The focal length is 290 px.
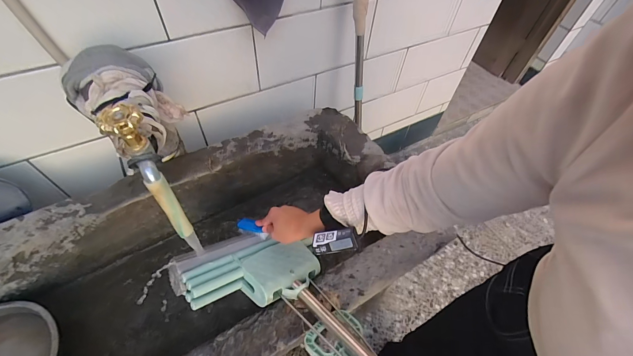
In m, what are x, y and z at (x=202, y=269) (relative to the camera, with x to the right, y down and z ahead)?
(-0.195, 0.157, 0.502)

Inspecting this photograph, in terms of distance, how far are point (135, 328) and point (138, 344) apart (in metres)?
0.034

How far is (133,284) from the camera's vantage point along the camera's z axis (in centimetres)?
68.5

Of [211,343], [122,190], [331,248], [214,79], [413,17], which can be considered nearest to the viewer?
[331,248]

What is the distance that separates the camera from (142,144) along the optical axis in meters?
0.365

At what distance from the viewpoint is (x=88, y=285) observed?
2.203ft

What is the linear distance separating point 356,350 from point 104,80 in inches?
21.48

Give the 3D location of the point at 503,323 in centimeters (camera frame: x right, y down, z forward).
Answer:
(23.0, 17.9, 36.1)

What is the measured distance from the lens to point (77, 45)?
56.8 centimetres

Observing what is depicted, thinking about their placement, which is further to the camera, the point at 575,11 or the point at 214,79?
the point at 575,11

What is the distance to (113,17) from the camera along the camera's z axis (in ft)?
1.868

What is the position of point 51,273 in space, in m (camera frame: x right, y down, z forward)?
(-0.570, 0.206, 0.630)

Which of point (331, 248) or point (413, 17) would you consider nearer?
point (331, 248)

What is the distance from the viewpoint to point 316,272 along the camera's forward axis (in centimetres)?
57.9

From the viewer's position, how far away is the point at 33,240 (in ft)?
1.877

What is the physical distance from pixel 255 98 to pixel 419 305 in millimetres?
1023

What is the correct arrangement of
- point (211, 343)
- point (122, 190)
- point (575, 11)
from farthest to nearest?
point (575, 11) > point (122, 190) > point (211, 343)

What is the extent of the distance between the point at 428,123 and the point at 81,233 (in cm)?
154.2

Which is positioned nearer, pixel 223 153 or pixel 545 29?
pixel 223 153

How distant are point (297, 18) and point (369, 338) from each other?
1120 millimetres

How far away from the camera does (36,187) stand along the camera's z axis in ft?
2.362

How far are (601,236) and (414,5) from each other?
0.979 m

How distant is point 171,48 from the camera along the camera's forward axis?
66.2 centimetres
